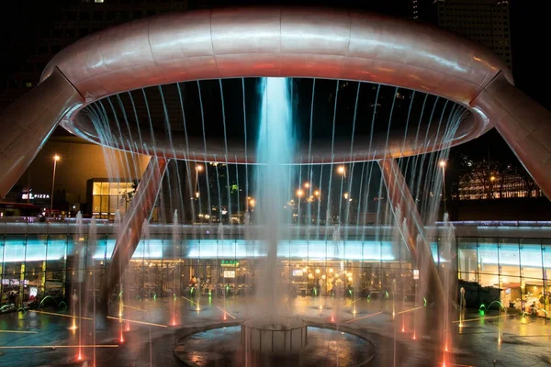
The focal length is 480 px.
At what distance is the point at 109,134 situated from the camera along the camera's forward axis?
25.0 meters

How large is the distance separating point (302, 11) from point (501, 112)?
612 centimetres

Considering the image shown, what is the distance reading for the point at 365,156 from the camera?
28781 mm

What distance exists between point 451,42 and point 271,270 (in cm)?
1153

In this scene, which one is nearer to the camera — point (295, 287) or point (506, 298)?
point (506, 298)

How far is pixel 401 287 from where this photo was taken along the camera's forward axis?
3788 centimetres

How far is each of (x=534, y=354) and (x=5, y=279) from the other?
2923cm

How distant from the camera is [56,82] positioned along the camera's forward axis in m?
13.6

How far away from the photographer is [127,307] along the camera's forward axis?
29547 mm

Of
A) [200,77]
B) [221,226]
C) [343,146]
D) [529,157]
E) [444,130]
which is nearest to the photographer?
[529,157]

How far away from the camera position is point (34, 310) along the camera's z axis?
2944 centimetres

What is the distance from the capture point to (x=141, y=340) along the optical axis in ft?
64.1

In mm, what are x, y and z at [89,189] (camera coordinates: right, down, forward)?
(-27421, 880, 70062)

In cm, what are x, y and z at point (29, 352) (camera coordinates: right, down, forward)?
(-917, 632, 1773)

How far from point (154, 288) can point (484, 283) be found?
80.6ft

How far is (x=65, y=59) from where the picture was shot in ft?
45.1

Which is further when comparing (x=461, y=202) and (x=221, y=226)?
(x=461, y=202)

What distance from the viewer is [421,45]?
13.1 metres

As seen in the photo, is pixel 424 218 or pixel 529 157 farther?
pixel 424 218

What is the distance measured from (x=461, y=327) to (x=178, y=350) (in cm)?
1417

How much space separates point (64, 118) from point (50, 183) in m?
58.1

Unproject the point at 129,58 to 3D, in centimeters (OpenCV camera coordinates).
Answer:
(-400, -345, 1307)

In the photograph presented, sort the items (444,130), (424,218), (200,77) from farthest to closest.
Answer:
(424,218) → (444,130) → (200,77)
